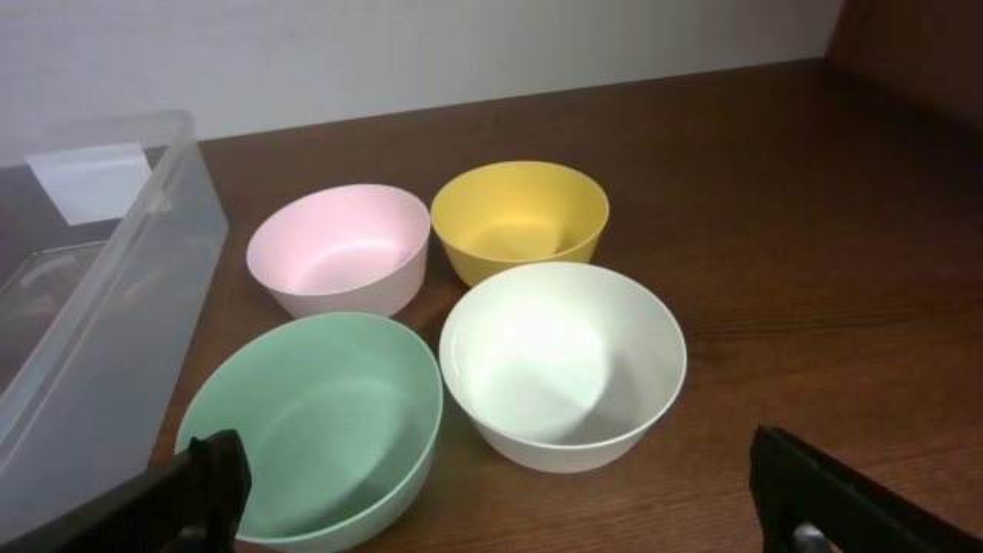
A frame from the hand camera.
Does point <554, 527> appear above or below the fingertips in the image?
below
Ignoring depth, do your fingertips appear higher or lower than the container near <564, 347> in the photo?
lower
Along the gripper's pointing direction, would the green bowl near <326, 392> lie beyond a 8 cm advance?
yes
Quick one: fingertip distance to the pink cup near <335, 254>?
31 cm
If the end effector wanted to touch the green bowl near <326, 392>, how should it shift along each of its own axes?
9 cm left, then 11 cm down, then 16 cm forward
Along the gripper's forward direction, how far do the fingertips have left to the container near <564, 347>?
18 cm
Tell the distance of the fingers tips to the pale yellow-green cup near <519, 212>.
31 cm
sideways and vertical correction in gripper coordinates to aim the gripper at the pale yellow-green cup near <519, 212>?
2 cm right, then 5 cm down
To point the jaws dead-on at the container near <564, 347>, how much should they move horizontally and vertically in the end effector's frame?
4 cm right, then 9 cm down
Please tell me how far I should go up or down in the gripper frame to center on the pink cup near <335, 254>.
7 cm down
